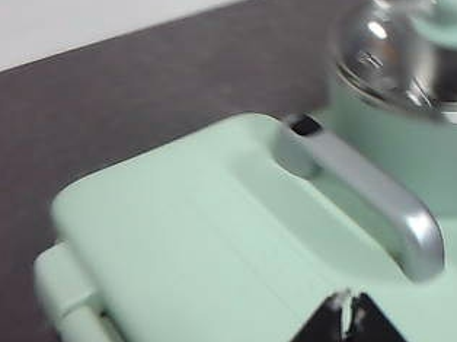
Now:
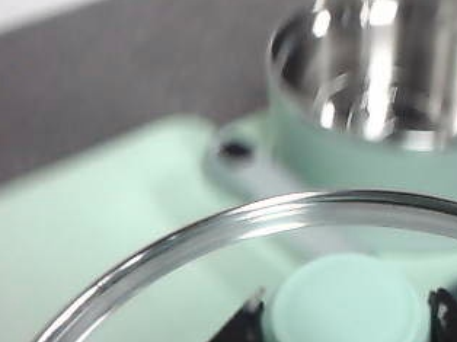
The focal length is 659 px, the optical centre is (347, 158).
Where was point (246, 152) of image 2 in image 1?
[313, 130]
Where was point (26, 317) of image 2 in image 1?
[137, 253]
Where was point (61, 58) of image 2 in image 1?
[137, 72]
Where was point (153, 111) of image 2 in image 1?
[218, 115]
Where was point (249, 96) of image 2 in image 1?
[301, 104]
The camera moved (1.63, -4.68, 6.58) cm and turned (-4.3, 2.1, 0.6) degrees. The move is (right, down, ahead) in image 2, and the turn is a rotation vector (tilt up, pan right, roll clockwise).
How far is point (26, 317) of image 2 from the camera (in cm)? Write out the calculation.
Same point in image 1: (137, 253)
Lens distortion: small
Without the rotation = (137, 253) rotated by (4.3, -2.1, -0.6) degrees = (113, 206)
Disparity in y = 206 - 317 = -111 px
Pixels from centre = 206 - 158 = 48 px
Depth = (focal length * move down - pixels from centre * move ahead) / disparity = (659 * (-4.68) - 48 * 6.58) / (-111) = (-3084.12 - 315.84) / (-111) = -3399.96 / (-111) = 30.6 cm
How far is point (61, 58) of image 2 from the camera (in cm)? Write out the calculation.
Same point in image 1: (137, 72)
Lens distortion: small
Without the rotation = (137, 72) rotated by (4.3, -2.1, -0.6) degrees = (106, 22)
Disparity in x = 106 - 61 = 45 px
Pixels from centre = 106 - 347 = -241 px
Depth = (focal length * move right - pixels from centre * move ahead) / disparity = (659 * 1.63 - (-241) * 6.58) / 45 = (1074.17 - (-1585.78)) / 45 = 2659.95 / 45 = 59.1 cm
